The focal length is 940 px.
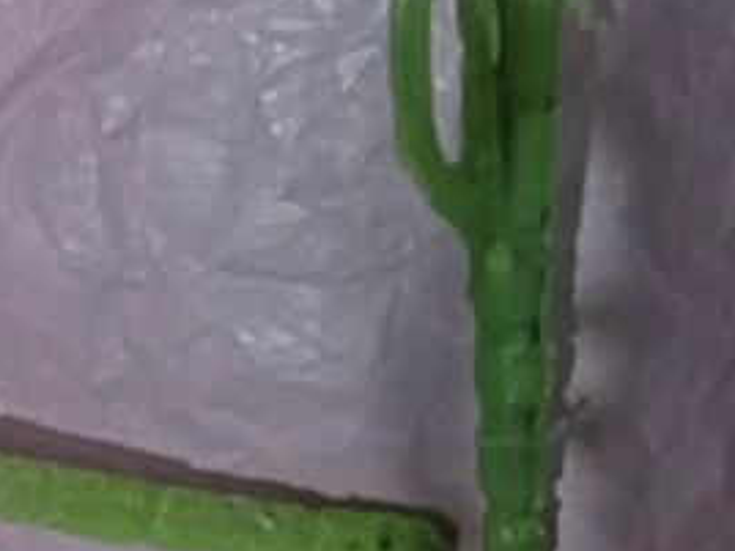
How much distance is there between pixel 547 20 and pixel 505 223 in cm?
1.7

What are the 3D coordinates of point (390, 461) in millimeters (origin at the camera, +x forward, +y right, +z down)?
(92, 2, 19)

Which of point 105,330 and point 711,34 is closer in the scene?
point 711,34

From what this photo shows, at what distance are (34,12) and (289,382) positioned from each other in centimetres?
4.6

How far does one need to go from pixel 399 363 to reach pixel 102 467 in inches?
1.44

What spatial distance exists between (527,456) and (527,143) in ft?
0.095

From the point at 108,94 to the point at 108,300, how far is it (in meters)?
0.021

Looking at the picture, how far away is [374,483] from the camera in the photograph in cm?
9.3

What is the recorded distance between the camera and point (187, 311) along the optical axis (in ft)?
0.307

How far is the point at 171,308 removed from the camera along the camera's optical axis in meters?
0.094

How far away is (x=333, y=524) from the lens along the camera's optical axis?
0.091m

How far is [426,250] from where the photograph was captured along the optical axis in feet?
0.284

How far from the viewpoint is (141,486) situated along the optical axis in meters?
0.097

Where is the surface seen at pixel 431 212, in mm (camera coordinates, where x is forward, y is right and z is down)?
(85, 6, -6)

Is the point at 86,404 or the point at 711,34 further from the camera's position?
the point at 86,404

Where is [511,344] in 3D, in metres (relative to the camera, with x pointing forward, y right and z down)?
(0.081, 0.013, 0.006)

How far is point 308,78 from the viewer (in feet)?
0.281

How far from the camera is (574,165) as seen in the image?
0.082 m

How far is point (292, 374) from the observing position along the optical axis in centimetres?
9.2
